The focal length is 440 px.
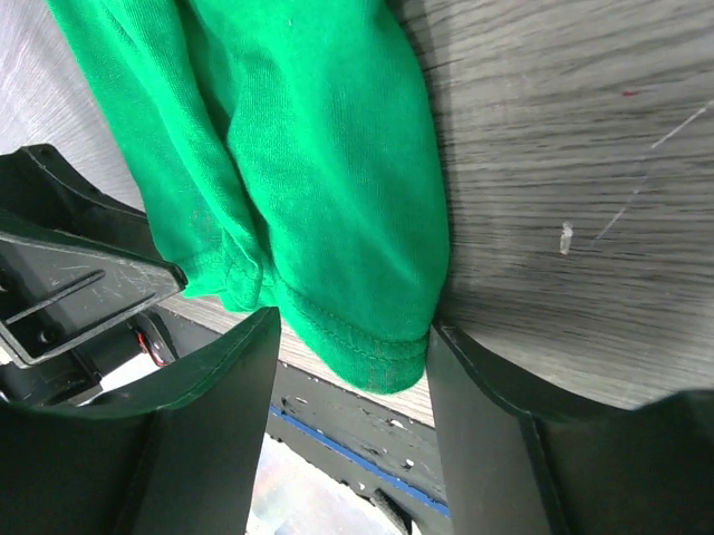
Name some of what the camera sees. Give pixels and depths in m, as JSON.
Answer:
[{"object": "hem", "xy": [374, 347], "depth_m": 0.138}]

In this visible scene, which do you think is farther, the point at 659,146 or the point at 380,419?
the point at 380,419

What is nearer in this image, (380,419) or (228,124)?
(228,124)

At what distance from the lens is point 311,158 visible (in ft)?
0.42

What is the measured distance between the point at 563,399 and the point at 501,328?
2.22 inches

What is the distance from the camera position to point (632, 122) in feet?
0.26

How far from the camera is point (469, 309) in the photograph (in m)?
0.13

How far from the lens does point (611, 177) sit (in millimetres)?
86

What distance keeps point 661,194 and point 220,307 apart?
26.3cm

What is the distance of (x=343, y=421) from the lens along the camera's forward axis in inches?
9.98

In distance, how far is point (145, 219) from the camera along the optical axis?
23.4cm

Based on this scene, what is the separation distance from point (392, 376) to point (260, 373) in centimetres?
4.3

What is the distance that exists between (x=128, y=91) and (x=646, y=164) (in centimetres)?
19.6

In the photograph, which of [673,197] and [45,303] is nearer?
[673,197]

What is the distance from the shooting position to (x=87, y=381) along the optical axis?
1.468 ft

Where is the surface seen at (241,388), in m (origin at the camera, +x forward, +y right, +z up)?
(0.102, -0.027, -0.028)

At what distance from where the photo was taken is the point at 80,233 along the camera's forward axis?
0.24m

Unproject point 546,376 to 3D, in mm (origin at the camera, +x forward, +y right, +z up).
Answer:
(127, 55, -32)
